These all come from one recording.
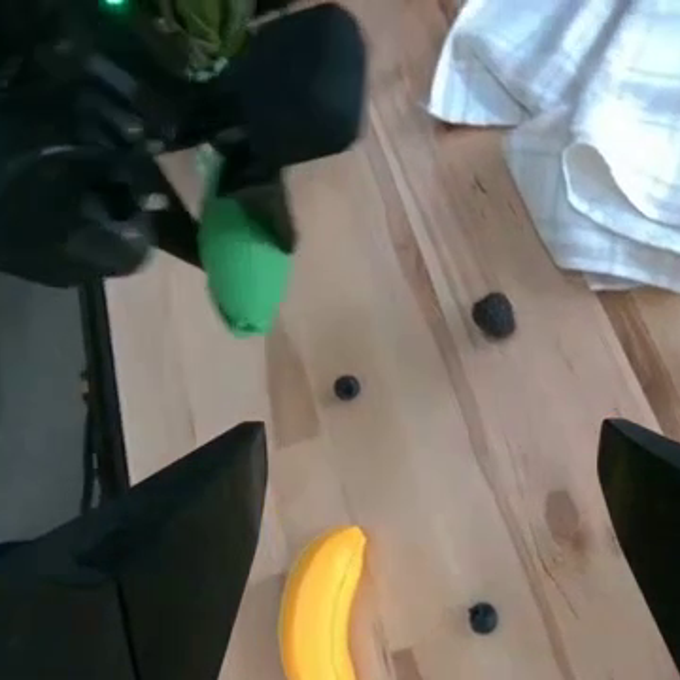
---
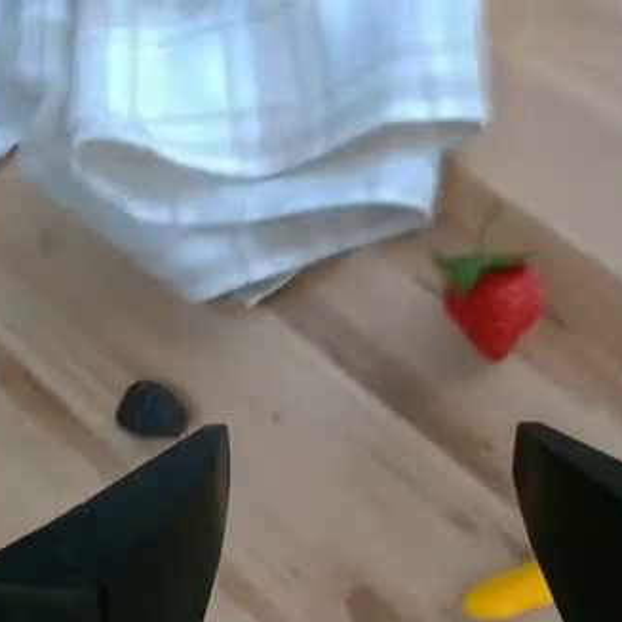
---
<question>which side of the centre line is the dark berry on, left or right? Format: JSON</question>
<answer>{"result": "left"}</answer>
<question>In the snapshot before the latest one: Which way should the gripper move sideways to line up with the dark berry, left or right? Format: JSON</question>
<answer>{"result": "right"}</answer>
